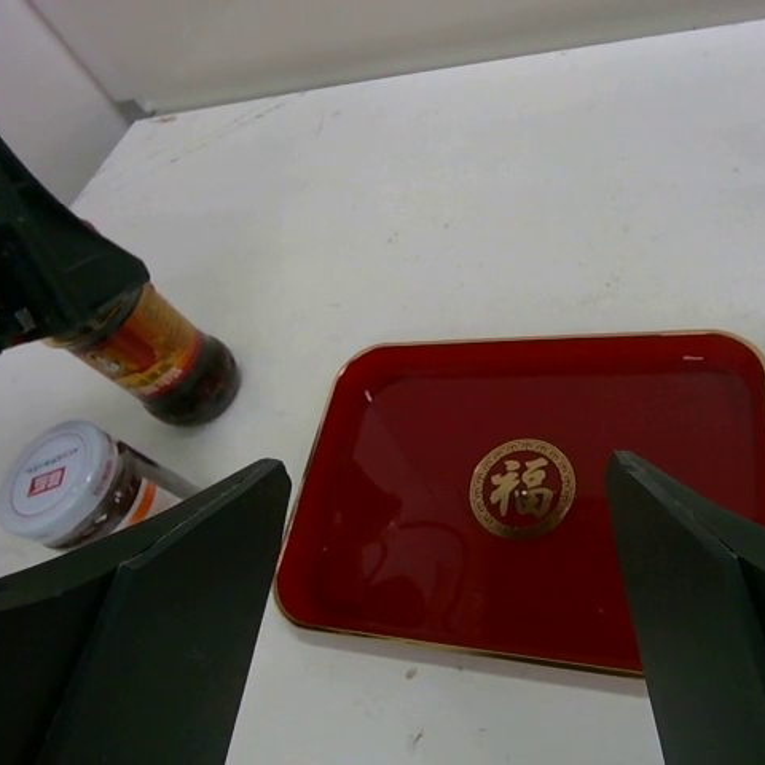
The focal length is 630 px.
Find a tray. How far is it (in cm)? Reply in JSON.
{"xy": [451, 526], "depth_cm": 32.5}
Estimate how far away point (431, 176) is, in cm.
48.8
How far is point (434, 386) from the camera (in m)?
0.376
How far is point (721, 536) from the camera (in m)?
0.091
